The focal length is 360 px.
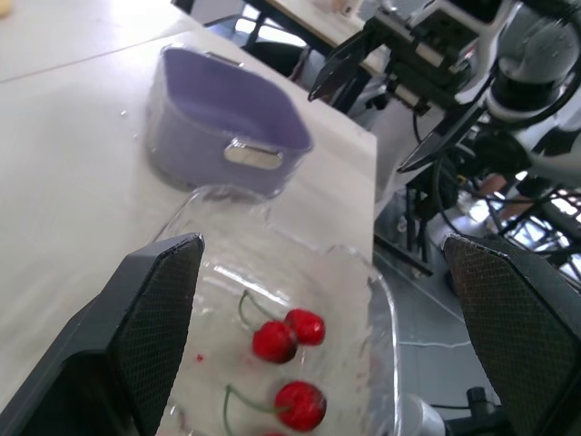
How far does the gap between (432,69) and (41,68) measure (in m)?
0.36

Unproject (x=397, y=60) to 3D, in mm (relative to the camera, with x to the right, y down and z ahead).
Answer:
(74, -110, 250)

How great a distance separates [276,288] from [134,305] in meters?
0.24

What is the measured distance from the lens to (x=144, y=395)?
0.212 feet

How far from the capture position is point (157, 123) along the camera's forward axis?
301 mm

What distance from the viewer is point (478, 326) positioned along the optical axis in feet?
0.27

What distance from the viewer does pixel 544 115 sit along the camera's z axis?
1.046 ft

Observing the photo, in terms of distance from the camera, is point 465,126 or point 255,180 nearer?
point 465,126

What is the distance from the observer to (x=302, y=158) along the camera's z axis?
340 millimetres

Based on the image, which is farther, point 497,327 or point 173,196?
point 173,196

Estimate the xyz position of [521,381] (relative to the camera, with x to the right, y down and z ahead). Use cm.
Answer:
(4.4, 3.2, 6.8)

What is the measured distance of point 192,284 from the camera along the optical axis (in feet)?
0.30

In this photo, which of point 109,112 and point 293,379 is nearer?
point 293,379

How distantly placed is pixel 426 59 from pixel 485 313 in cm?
20.4

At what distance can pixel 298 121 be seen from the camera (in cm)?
37.8

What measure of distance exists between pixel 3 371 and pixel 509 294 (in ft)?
0.71

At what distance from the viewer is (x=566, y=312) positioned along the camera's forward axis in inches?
2.36
